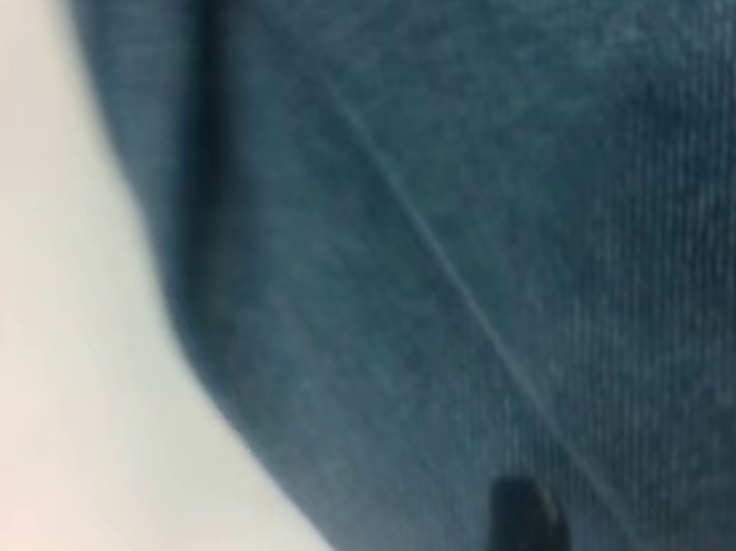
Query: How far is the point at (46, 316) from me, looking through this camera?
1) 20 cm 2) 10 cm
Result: 1
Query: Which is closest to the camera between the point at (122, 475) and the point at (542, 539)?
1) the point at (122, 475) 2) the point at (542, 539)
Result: 2
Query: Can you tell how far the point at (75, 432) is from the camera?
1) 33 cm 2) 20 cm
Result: 2
